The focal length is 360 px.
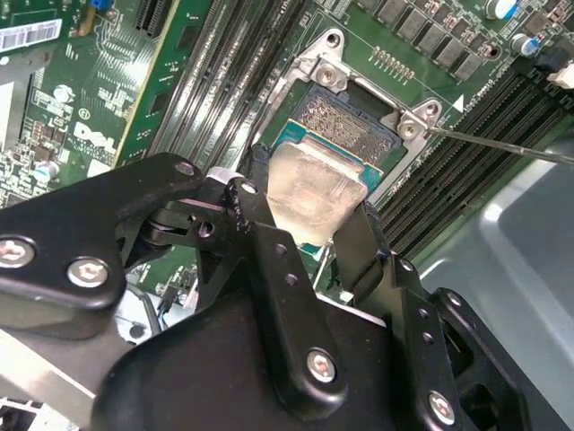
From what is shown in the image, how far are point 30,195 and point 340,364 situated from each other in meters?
0.20

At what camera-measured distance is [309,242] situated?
161mm

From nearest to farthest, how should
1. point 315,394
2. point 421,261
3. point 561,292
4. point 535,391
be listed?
1. point 315,394
2. point 535,391
3. point 561,292
4. point 421,261

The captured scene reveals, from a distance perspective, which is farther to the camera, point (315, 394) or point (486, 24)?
point (486, 24)

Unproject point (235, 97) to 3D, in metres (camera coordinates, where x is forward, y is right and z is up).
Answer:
(0.161, -0.022, 0.053)

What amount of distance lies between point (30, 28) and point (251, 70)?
0.08 meters

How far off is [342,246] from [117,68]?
12.5 centimetres

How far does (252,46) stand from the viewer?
0.487ft

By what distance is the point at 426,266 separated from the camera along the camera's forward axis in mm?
214

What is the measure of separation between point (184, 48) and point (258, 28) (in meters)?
0.03

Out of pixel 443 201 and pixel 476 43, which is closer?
pixel 476 43

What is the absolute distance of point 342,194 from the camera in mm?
147

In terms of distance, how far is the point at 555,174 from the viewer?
171 millimetres

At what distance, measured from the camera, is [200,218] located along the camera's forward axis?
0.339 feet

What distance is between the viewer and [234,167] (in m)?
0.18

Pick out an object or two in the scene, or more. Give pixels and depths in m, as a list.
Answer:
- cpu [309,190]: 0.146 m
- thin metal lever rod [502,145]: 0.125 m

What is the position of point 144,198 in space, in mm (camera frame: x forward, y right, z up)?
(86, -34, 4)

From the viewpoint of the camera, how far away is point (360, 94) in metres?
0.16
